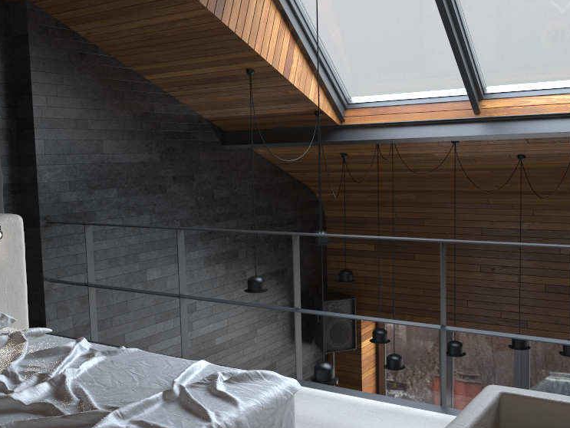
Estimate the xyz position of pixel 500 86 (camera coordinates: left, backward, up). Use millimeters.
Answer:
(-1828, -5845, 1083)

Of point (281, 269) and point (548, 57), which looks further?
point (281, 269)

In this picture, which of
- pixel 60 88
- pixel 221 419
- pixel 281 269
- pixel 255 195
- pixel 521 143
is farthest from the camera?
pixel 281 269

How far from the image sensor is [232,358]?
24.7 ft

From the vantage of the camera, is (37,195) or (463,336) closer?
(37,195)

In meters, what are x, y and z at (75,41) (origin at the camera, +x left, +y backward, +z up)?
(1.73, -5.58, 1.43)

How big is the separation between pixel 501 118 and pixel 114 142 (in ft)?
10.9

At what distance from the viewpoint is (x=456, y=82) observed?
5974 millimetres

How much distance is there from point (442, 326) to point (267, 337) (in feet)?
15.2

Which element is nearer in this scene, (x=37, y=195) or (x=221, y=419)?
(x=221, y=419)

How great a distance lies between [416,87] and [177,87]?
2.20 metres

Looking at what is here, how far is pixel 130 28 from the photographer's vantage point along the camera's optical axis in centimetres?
537

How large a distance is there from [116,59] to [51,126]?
97 centimetres

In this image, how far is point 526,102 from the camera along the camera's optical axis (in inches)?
225

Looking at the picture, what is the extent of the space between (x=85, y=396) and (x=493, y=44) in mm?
4525

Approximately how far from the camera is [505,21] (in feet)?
17.3

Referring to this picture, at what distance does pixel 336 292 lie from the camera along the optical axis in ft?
29.6

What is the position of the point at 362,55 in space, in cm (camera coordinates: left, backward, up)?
(-69, -608, 140)

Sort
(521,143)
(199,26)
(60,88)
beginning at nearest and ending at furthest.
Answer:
(199,26) → (60,88) → (521,143)

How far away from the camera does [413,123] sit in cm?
621

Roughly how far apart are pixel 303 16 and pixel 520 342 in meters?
3.70

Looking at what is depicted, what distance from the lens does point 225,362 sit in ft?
24.3

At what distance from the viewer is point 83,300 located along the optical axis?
570 cm
